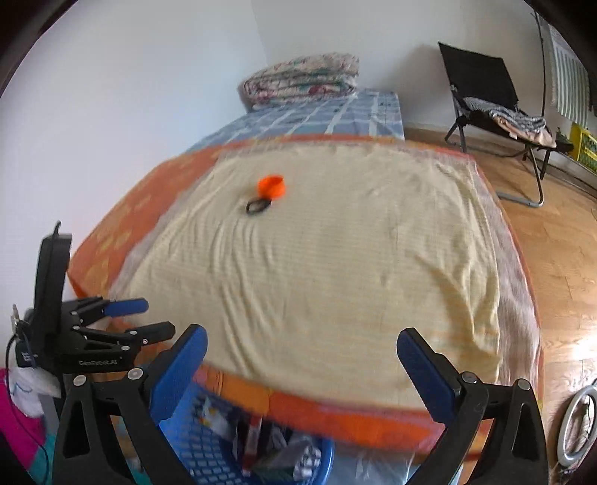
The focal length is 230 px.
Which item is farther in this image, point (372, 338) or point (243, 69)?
point (243, 69)

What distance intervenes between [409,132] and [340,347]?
1.744m

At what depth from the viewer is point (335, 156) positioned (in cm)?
44.9

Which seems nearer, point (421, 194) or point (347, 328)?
point (347, 328)

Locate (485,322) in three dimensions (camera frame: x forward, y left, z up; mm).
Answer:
(176, -194, -66)

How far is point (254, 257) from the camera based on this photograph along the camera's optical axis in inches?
11.58

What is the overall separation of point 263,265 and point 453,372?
24.5 cm

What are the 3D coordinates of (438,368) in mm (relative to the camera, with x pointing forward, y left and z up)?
(68, -52, -41)

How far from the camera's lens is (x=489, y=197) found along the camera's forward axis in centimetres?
31.3

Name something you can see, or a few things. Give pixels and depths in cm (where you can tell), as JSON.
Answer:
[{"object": "cap", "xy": [273, 187], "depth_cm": 36.3}, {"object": "basket", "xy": [209, 455]}, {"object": "ring", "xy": [258, 206]}]

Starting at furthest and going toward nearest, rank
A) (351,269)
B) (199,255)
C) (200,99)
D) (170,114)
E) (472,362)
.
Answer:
1. (200,99)
2. (170,114)
3. (199,255)
4. (351,269)
5. (472,362)

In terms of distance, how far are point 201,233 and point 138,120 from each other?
0.845 meters

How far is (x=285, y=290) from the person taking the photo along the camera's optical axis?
25.4 centimetres

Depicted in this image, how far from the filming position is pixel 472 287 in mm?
209

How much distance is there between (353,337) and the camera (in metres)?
0.207

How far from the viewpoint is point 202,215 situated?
0.390m

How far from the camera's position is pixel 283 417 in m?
0.172
